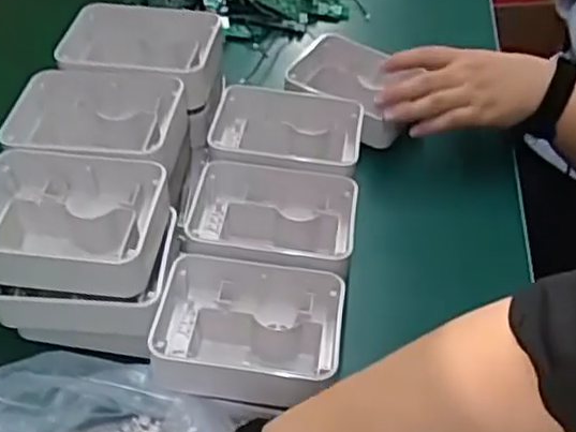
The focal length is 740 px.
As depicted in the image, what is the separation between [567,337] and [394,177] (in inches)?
17.28

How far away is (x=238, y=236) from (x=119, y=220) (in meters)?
0.118

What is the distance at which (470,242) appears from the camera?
0.763m

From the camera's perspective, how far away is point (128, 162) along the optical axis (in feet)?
1.739

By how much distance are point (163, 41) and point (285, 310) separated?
0.255 metres

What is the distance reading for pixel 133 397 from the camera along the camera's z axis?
1.614 feet

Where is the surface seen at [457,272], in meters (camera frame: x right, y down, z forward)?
(0.175, 0.059, 0.769)

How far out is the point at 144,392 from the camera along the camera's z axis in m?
0.490

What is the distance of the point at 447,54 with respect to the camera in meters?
0.700

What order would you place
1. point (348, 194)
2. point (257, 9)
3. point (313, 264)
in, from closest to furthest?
point (313, 264)
point (348, 194)
point (257, 9)

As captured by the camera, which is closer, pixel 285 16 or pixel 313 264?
pixel 313 264

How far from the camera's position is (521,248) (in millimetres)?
769

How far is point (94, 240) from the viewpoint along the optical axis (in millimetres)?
515

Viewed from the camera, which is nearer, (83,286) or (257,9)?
(83,286)

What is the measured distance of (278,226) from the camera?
1.915ft

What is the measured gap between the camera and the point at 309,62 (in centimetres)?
77.5

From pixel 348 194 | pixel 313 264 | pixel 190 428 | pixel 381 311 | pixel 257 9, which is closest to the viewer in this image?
pixel 190 428

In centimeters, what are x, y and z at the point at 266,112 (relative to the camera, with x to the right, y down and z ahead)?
(-2.0, -9.4, 67.7)

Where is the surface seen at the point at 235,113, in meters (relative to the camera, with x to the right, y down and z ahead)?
(-0.048, -0.094, 0.679)

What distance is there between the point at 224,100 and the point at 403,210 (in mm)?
213

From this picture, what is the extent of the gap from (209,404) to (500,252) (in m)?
0.394

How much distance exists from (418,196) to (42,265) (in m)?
0.401

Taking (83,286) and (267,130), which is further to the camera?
(267,130)
